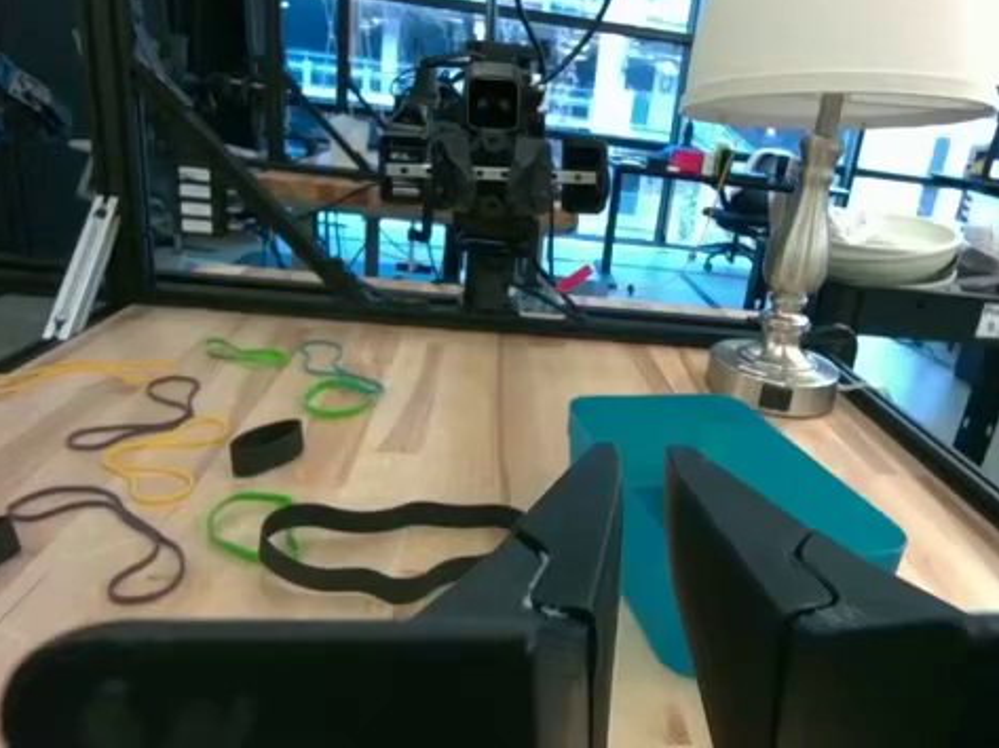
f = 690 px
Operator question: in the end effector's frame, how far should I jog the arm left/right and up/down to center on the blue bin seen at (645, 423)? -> 0.025 m to the right and 0.146 m down.
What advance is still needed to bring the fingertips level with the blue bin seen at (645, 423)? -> About 0.326 m.
